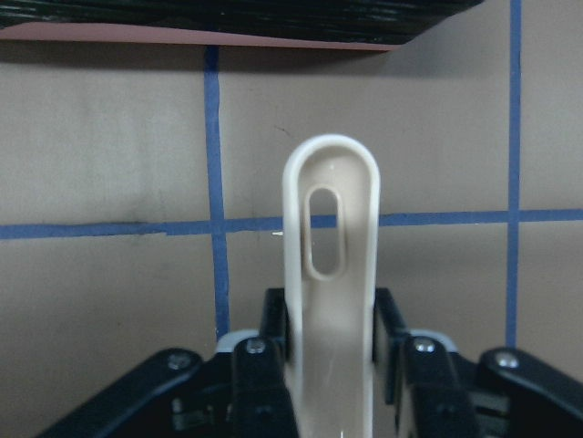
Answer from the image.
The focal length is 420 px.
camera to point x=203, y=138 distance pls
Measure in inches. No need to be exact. 12 inches
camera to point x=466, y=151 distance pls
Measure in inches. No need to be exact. 13 inches
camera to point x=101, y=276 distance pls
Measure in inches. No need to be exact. 11 inches
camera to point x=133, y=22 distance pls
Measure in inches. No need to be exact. 9 inches
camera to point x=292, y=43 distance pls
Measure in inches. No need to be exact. 11 inches
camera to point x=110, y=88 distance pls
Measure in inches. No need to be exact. 11 inches
